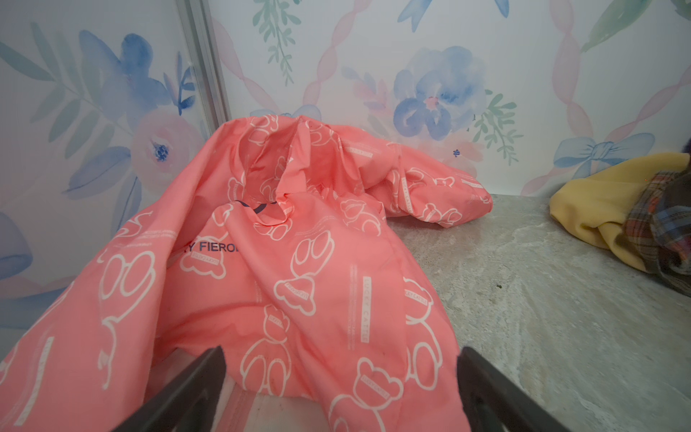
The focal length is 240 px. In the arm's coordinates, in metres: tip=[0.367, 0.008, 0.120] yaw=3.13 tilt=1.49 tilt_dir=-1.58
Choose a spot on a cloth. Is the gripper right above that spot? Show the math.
Cloth: pixel (265, 264)
Where the gripper would land: below the picture
Error right in the picture ~ -0.053 m
Error up in the picture ~ 0.082 m
Picture right, in the arm's axes = (cos(yaw), sin(yaw)) = (cos(3.13), sin(3.13)) = (-1.000, 0.012)
Picture up, in the arm's axes = (-sin(yaw), cos(yaw)) = (-0.012, -1.000)
Move = error right * picture right + error up * picture up = -0.053 * (-1.000, 0.012) + 0.082 * (-0.012, -1.000) = (0.052, -0.083) m
Target = tip + move = (0.367, 0.008) + (0.052, -0.083) = (0.419, -0.075) m
Distance to move = sqrt(0.052**2 + (-0.083)**2) = 0.098 m
Lined up (within 0.02 m)? 0.098 >= 0.02, so no
